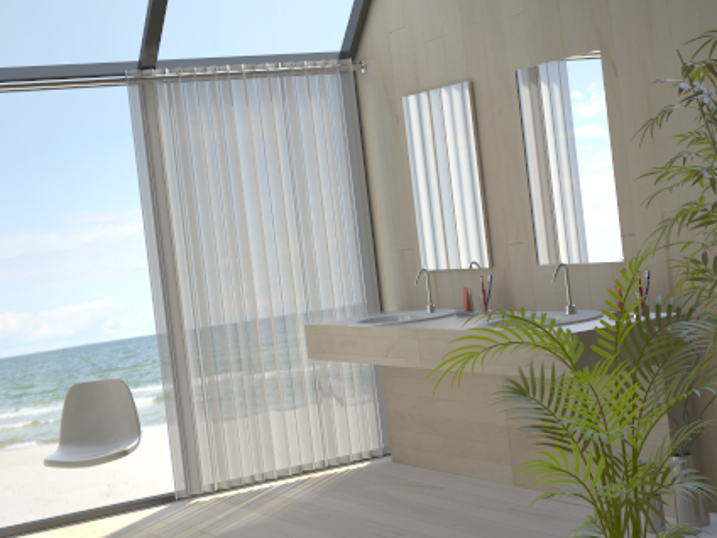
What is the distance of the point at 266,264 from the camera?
759 centimetres

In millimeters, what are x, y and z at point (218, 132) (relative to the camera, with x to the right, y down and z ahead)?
(-681, -676, 7533)

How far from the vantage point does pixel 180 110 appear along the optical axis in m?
7.45

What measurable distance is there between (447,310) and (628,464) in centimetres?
293

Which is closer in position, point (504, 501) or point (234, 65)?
point (504, 501)

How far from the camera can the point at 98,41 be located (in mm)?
17473

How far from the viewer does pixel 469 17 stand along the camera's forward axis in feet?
22.5

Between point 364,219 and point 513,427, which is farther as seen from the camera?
point 364,219

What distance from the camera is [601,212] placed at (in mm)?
6099

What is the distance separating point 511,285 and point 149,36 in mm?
2141

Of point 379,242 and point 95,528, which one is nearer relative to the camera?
point 95,528

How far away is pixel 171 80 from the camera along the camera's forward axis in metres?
7.41

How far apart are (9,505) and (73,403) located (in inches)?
423

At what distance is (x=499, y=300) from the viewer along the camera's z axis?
6909 mm

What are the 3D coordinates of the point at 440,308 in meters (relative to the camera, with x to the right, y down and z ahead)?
(0.41, 0.20, 7.43)

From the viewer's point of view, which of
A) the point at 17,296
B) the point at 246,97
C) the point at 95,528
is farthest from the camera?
the point at 17,296

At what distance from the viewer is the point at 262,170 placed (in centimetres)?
761

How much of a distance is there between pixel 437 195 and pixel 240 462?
1.63 m

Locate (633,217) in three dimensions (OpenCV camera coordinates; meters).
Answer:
(1.09, -0.21, 5.90)

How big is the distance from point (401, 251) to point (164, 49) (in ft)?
34.4

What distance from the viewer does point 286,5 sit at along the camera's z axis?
17821 mm

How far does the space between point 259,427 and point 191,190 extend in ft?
4.04

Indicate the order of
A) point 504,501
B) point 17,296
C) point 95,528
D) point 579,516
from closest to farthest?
point 579,516 < point 504,501 < point 95,528 < point 17,296
